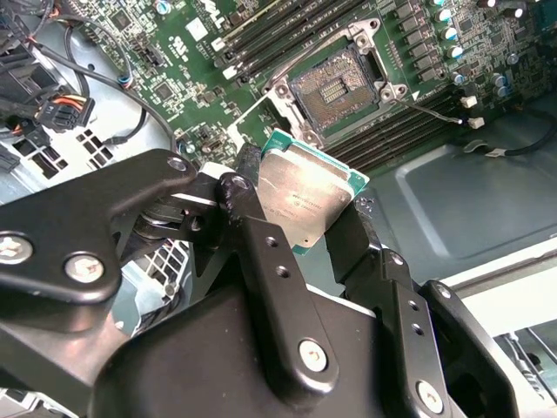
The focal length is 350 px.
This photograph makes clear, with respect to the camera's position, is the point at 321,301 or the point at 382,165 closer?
the point at 321,301

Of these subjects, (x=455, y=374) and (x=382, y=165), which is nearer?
(x=455, y=374)

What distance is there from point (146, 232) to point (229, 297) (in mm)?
43

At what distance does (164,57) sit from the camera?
0.273m

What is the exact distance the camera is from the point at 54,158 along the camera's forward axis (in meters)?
0.265

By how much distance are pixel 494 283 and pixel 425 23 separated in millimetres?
188

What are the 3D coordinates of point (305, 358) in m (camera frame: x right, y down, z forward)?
(0.005, 0.028, 0.064)

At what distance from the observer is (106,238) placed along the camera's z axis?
0.072m

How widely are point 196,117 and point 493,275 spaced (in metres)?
0.247

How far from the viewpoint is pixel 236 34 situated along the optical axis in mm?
259

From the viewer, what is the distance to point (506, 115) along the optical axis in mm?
285

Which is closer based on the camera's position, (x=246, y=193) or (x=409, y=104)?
(x=246, y=193)

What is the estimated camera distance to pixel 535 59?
26.2cm

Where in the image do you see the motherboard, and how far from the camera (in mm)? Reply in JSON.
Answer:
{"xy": [183, 53], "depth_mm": 271}

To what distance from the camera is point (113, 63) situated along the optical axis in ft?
0.909

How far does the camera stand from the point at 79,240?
68 millimetres

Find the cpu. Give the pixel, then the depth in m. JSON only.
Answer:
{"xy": [305, 195], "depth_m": 0.143}

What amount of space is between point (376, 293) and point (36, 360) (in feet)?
0.284

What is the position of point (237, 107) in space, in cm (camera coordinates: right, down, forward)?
(-3.4, -8.5, 29.3)
